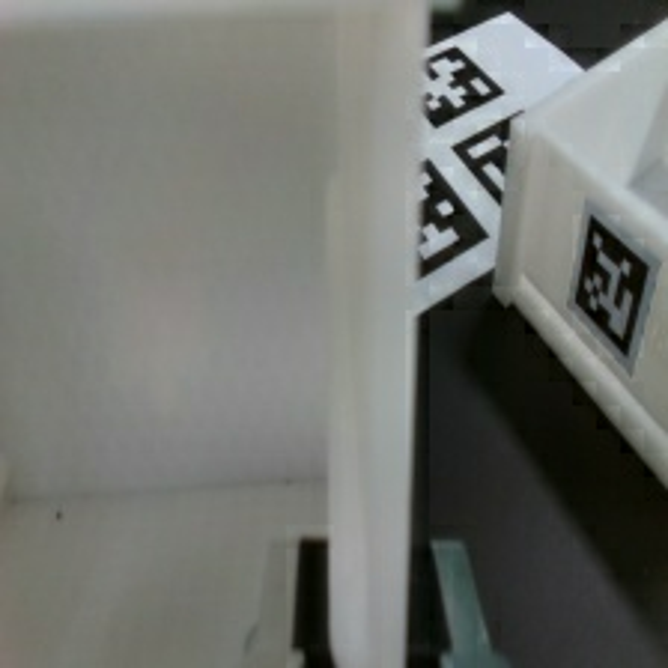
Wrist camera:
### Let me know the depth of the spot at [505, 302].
Looks like 7.4 in.

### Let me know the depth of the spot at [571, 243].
Looks like 6.3 in.

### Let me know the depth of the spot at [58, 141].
Looks like 4.6 in.

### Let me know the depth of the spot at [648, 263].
Looks like 5.4 in.

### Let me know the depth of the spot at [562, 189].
Looks like 6.2 in.

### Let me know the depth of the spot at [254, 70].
Looks like 4.5 in.

